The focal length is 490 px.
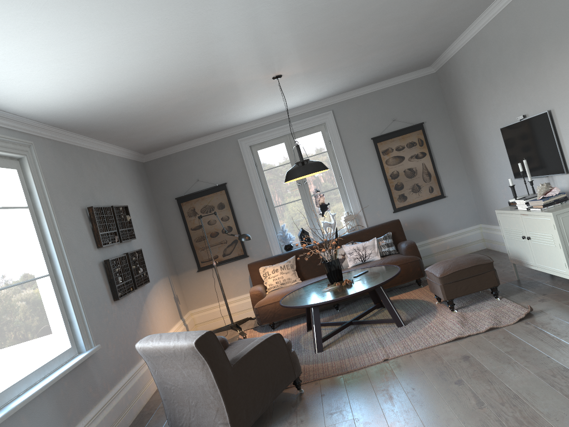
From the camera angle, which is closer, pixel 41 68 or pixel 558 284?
pixel 41 68

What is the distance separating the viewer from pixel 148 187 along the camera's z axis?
7152 mm

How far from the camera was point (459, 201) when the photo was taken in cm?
716

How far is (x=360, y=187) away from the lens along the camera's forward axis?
283 inches

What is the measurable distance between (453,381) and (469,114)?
4110 millimetres

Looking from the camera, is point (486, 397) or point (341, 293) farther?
point (341, 293)

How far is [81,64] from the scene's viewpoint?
329 centimetres

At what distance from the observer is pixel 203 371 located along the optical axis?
3.27 meters

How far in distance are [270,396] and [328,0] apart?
2846 millimetres

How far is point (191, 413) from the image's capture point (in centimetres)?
351

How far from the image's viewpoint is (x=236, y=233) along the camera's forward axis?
23.7ft

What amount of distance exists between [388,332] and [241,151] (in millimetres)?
3613

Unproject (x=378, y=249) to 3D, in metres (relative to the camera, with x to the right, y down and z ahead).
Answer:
(1.21, 0.51, 6.31)

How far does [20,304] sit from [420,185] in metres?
20.1

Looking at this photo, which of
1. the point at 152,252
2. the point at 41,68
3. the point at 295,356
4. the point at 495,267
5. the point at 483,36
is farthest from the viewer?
the point at 152,252

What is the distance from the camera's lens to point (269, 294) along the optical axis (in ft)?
20.2

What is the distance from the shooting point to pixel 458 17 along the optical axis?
16.2 feet

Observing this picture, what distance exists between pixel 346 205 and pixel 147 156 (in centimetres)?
300

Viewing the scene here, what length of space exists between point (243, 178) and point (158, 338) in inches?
155

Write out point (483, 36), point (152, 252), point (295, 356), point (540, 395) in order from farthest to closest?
1. point (152, 252)
2. point (483, 36)
3. point (295, 356)
4. point (540, 395)

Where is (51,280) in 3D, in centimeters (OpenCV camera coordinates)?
(-185, 56, 390)

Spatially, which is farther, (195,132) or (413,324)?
(195,132)

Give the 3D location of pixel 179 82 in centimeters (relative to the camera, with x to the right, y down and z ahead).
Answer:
(-91, -112, 430)
